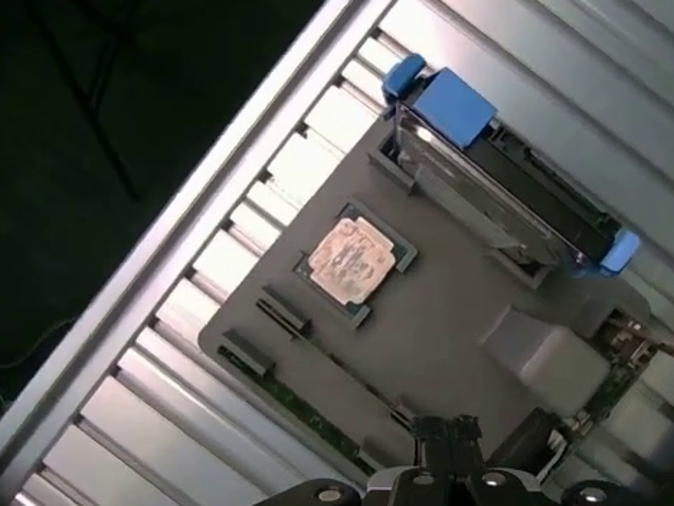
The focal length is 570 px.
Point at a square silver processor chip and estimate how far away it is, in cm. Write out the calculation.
Pixel: (350, 261)
Edge pixels: (326, 292), (378, 229)
Apparent size = √((378 - 326)² + (292 - 229)²) = 82 px
Actual size ≈ 5.1 cm
Distance = focal length · actual size / apparent size = 570 · 5.1 / 82 = 35.5 cm
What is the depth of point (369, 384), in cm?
36.0
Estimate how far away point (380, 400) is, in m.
0.355
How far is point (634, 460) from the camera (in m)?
0.372
